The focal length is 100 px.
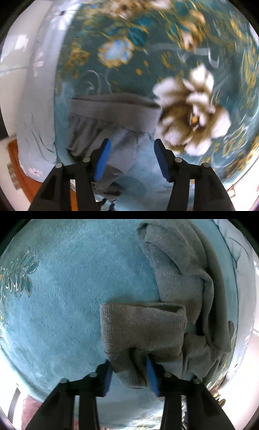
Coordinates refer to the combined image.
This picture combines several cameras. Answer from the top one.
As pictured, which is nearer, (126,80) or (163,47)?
(163,47)

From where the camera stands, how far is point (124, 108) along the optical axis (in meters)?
0.190

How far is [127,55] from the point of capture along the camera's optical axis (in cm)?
17.2

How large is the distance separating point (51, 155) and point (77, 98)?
593 millimetres

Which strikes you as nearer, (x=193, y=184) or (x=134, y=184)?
(x=193, y=184)

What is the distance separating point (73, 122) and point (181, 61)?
1.034 feet

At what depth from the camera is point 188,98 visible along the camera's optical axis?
0.476 feet

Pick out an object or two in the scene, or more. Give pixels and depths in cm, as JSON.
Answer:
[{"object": "blanket", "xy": [146, 53], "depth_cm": 15.7}]

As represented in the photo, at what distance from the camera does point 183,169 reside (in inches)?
2.43

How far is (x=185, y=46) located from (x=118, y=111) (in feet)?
0.580

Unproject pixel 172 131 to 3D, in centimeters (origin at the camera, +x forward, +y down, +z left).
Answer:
(16.9, 3.4, -7.6)

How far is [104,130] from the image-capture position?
21.8 cm

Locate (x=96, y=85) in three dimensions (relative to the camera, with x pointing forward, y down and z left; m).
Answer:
(0.220, -0.065, 0.081)

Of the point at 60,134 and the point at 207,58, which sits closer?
the point at 207,58

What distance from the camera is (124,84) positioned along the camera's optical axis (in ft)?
0.622

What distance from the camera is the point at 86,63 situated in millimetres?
220

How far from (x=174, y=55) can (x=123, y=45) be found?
4.08 inches

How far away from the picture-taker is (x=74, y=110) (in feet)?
0.862
